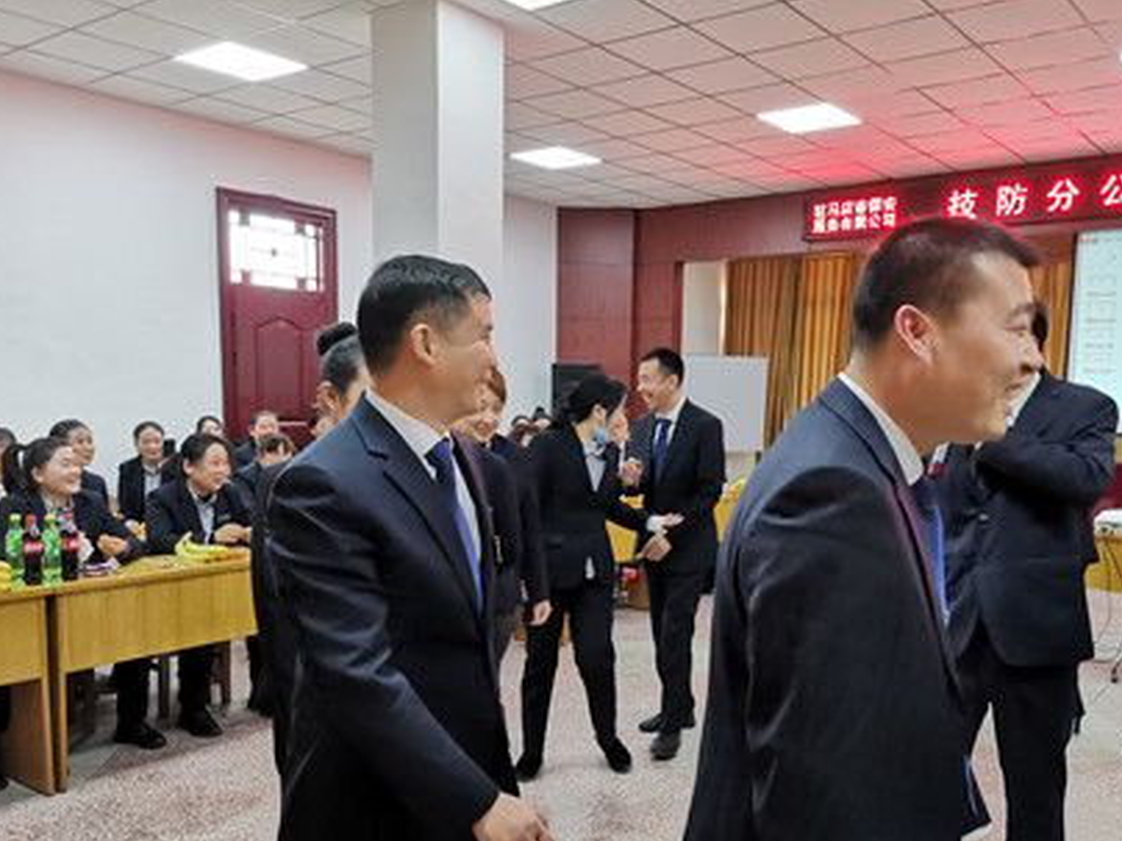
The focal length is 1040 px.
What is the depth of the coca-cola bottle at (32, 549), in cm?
386.0
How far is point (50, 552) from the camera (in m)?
3.86
